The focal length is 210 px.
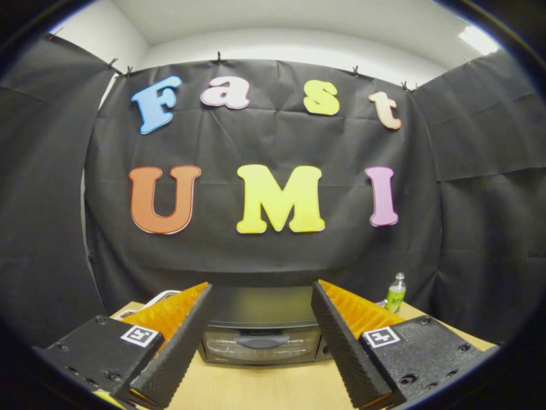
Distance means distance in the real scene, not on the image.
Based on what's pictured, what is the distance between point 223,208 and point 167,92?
0.821 meters

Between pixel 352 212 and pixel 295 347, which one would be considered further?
pixel 352 212

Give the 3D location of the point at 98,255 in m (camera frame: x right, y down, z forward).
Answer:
(-0.779, 0.254, 0.664)

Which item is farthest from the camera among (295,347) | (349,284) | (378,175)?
(378,175)

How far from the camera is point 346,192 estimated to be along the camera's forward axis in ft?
2.891

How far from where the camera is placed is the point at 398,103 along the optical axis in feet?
3.492

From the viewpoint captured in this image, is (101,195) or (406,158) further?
(406,158)

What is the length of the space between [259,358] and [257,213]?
585mm

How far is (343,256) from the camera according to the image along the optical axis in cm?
79.9

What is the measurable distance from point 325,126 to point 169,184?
2.625 feet

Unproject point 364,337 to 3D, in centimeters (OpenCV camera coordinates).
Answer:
(4.0, 6.5, 6.6)

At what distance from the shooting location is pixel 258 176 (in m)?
0.854

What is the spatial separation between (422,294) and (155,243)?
1.387m

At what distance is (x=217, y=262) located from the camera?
28.91 inches

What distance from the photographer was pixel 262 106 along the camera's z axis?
36.88 inches

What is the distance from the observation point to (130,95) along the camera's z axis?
0.827m

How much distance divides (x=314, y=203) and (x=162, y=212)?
0.618 m

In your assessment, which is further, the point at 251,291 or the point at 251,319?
the point at 251,291

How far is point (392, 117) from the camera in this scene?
1026 mm

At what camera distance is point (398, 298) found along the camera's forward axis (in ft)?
1.706

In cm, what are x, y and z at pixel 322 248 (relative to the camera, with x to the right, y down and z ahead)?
(19.8, 19.6, 79.8)

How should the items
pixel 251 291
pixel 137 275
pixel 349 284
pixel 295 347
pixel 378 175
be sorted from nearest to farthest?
pixel 295 347
pixel 251 291
pixel 137 275
pixel 349 284
pixel 378 175

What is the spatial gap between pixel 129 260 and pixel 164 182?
0.408m
